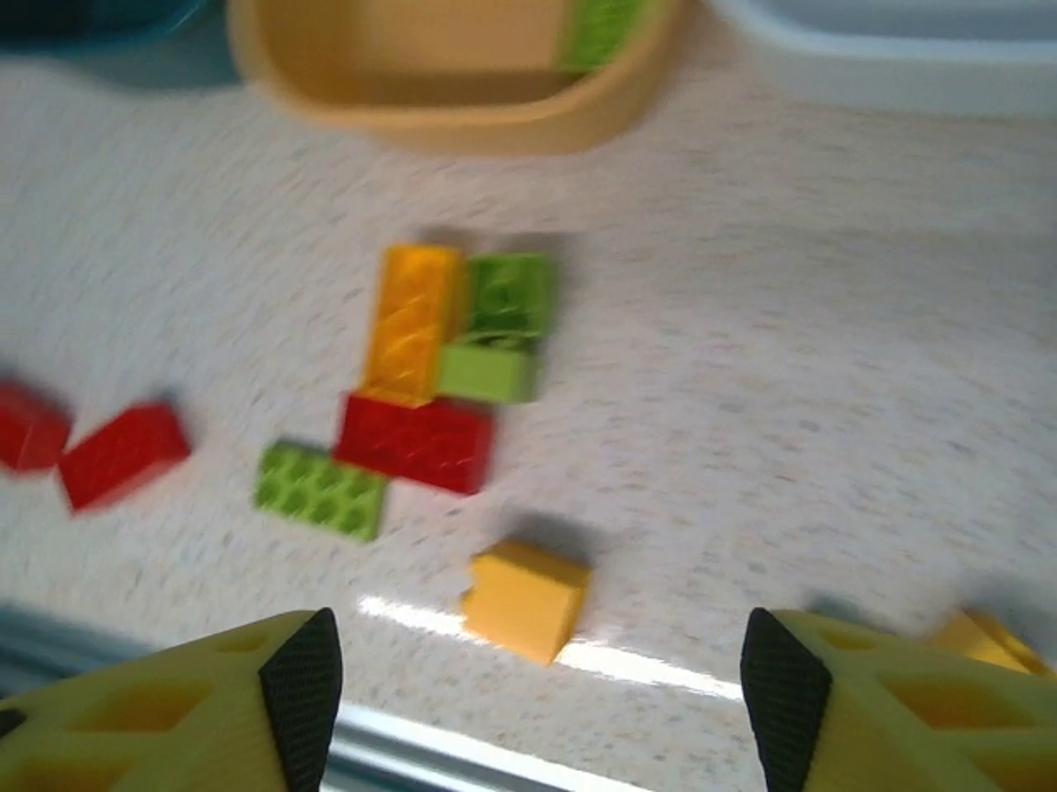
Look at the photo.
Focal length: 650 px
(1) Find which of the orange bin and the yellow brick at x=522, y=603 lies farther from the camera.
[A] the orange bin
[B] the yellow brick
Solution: A
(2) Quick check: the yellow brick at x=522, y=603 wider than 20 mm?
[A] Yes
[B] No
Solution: A
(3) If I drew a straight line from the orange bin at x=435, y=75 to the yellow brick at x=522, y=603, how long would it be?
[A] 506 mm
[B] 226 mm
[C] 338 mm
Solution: B
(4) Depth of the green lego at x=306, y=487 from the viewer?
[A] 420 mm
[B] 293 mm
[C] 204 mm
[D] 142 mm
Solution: B
